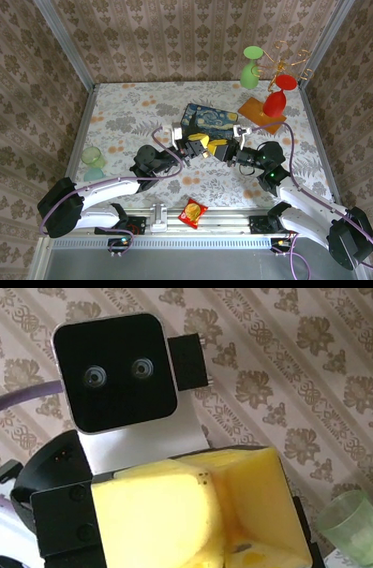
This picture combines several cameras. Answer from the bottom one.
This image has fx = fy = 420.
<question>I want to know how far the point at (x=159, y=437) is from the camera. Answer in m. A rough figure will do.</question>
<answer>0.17 meters</answer>
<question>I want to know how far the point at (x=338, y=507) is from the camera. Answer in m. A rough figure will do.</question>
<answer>0.60 meters</answer>
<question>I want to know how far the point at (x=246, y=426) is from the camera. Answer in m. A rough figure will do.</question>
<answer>0.74 meters</answer>
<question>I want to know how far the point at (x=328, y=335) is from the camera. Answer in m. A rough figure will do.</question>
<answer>0.73 meters</answer>
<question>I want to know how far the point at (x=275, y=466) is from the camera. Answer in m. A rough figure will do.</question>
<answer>0.10 meters</answer>
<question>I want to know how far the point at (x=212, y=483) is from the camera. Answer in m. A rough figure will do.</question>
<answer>0.08 meters</answer>
